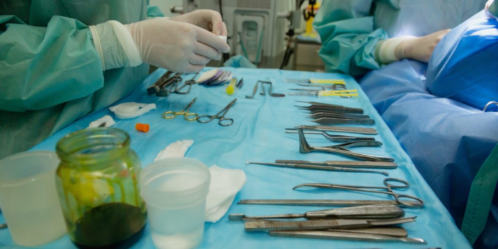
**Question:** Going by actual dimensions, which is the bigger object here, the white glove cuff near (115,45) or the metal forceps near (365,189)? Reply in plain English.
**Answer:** The bigger of the two, the white glove cuff near (115,45) or the metal forceps near (365,189), is the metal forceps.

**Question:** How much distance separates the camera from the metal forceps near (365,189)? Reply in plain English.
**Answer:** The estimated depth of the metal forceps near (365,189) from the camera is 17.3 in.

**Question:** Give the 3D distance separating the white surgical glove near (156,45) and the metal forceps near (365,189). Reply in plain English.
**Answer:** The actual distance between the white surgical glove near (156,45) and the metal forceps near (365,189) is close to 15.5 in.

